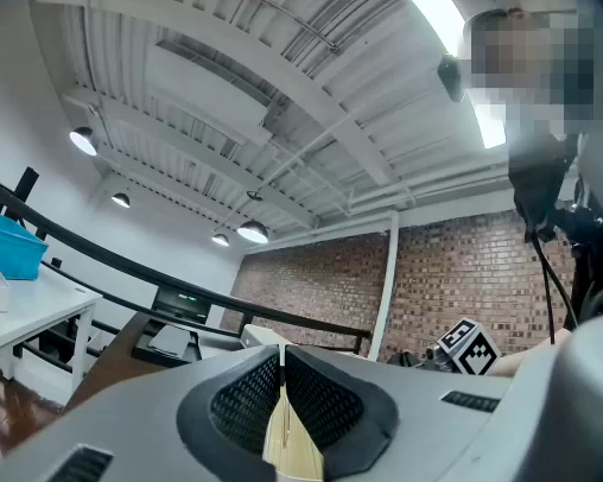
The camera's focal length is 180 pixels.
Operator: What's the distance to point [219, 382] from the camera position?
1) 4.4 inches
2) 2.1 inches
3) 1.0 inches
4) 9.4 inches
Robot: 2)
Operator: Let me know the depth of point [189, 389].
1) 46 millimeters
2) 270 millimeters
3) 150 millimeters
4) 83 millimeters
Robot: 1)
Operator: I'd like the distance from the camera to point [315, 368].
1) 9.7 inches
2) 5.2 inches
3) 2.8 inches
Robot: 3)
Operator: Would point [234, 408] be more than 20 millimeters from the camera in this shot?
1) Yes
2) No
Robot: 1)
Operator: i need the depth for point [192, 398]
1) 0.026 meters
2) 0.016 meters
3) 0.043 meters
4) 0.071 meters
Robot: 3)
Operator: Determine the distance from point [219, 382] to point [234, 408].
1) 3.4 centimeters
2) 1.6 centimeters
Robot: 2)
